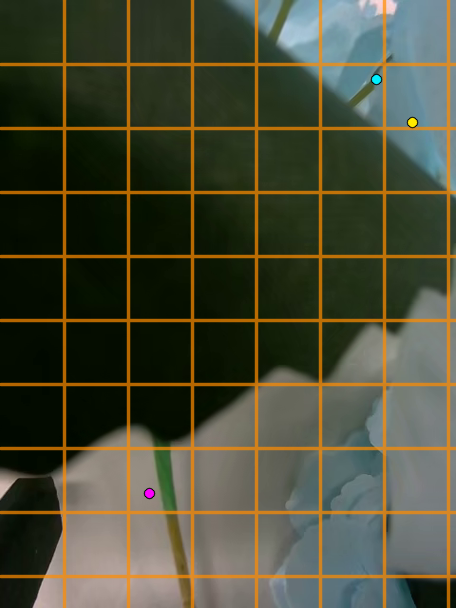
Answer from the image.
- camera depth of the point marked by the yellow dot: 0.14 metres
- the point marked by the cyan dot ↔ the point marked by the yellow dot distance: 0.02 metres
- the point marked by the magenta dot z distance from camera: 0.12 metres
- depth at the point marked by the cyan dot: 0.14 metres
